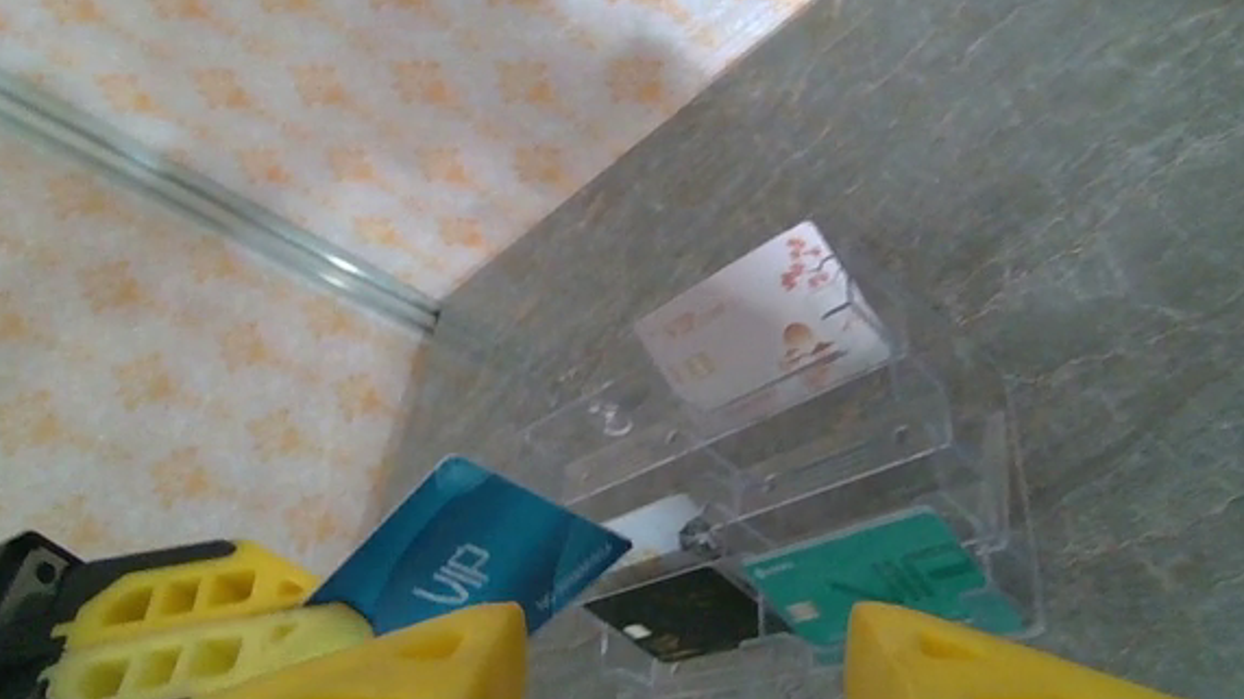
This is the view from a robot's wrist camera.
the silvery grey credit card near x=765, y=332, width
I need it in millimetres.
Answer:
Roughly 56 mm.
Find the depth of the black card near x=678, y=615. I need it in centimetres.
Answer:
It's roughly 36.3 cm from the lens.
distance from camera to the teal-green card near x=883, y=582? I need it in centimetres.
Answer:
Roughly 29.4 cm.
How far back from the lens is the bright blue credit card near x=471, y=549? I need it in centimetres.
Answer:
It's roughly 19.7 cm from the lens.
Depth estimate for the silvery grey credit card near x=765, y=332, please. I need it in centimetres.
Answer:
30.9 cm.
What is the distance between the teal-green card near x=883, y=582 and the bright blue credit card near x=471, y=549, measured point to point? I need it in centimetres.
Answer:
It comes to 15.7 cm.
